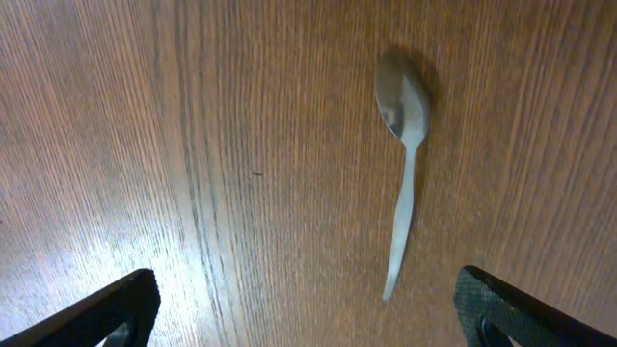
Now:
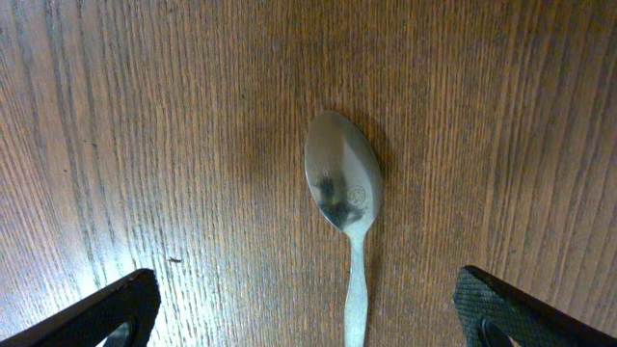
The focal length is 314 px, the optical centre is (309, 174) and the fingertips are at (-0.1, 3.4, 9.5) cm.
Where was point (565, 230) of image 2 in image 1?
[575, 153]
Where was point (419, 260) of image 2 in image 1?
[454, 178]
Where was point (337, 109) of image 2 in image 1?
[399, 48]
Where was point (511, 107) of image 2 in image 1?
[539, 49]
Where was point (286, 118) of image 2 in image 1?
[357, 55]
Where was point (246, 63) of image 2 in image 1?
[329, 8]
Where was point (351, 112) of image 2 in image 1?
[409, 51]
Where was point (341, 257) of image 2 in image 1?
[391, 174]
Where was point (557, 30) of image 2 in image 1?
out of view
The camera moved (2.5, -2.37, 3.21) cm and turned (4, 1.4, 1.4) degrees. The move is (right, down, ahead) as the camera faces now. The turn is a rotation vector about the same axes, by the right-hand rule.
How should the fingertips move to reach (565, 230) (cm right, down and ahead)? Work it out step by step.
In image 1: (575, 153)
Lens distortion: small
With the camera's turn undone = (575, 153) rotated by (-4, -1.4, -1.4) degrees = (561, 169)
Shift in y = 169 − 230 = -61 px
Pixels from centre = 169 − 174 = -5 px
Depth = (focal length × move down − pixels from centre × move ahead) / shift = (314 × (-2.37) − (-5) × 3.21) / (-61) = (-744.18 − (-16.05)) / (-61) = -728.13 / (-61) = 11.9 cm
Right of the camera = (x − centre x) × depth / focal length = (565 − 309) × 11.9 / 314 = 9.7 cm
Down from the camera = (y − centre y) × depth / focal length = (230 − 174) × 11.9 / 314 = 2.1 cm
From the fingertips = (right, down, depth) − fingertips = (9.7, 2.1, 11.9) − (-0.1, 3.4, 9.5) = (9.8, -1.3, 2.4) cm
Between the fingers? no
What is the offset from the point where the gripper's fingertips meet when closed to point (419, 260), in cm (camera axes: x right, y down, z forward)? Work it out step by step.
In image 1: (454, 178)
Lens distortion: small
With the camera's turn undone = (454, 178) rotated by (-4, -1.4, -1.4) degrees = (446, 196)
Shift in y = 196 − 260 = -64 px
Pixels from centre = 196 − 174 = 22 px
Depth = (focal length × move down − pixels from centre × move ahead) / shift = (314 × (-2.37) − 22 × 3.21) / (-64) = (-744.18 − 70.62) / (-64) = -814.8 / (-64) = 12.7 cm
Right of the camera = (x − centre x) × depth / focal length = (419 − 309) × 12.7 / 314 = 4.4 cm
Down from the camera = (y − centre y) × depth / focal length = (260 − 174) × 12.7 / 314 = 3.5 cm
From the fingertips = (right, down, depth) − fingertips = (4.4, 3.5, 12.7) − (-0.1, 3.4, 9.5) = (4.5, 0.1, 3.2) cm
Between the fingers? no
